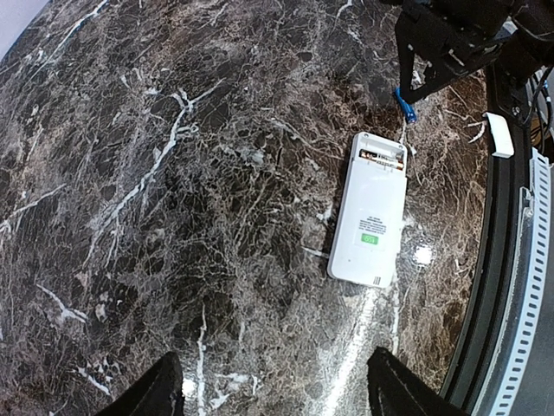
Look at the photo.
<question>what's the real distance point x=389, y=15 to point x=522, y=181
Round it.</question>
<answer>28 cm.</answer>
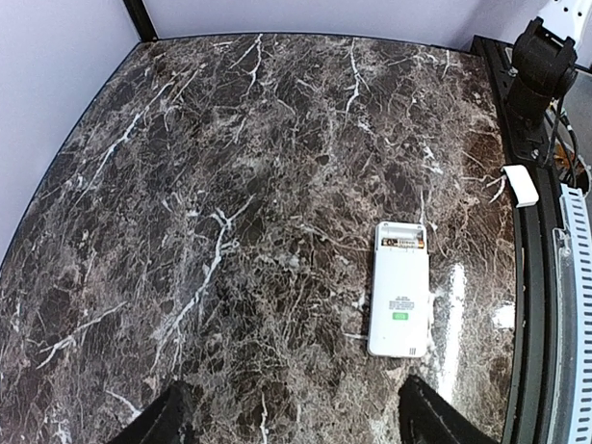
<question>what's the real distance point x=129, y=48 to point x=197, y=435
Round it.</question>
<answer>77 cm.</answer>
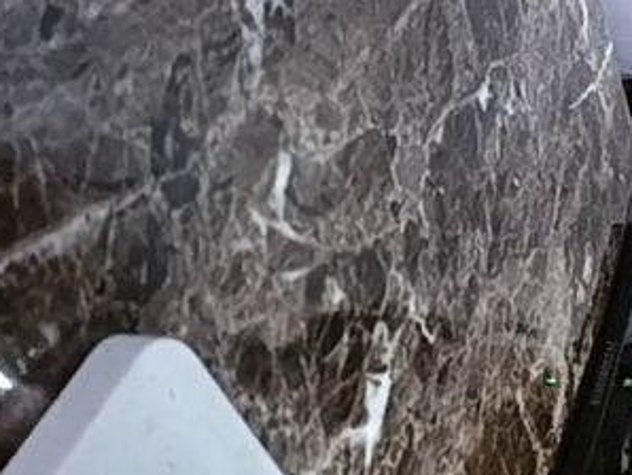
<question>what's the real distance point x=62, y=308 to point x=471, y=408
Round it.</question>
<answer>13 cm.</answer>
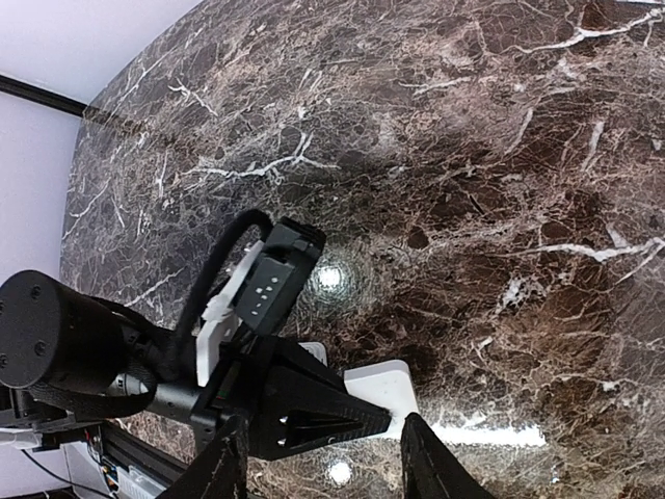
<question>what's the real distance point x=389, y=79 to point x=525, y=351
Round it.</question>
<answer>24 cm.</answer>
